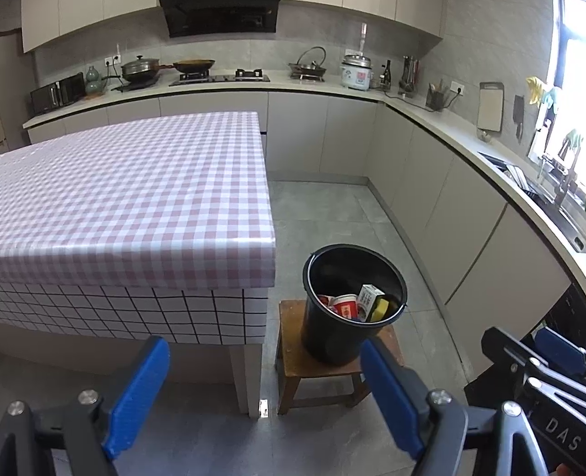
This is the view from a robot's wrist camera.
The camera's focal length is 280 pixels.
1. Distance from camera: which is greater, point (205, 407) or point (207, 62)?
point (207, 62)
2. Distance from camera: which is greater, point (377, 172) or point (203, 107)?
point (377, 172)
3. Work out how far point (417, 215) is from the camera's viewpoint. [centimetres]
about 162 centimetres
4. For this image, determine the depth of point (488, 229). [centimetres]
about 102 centimetres
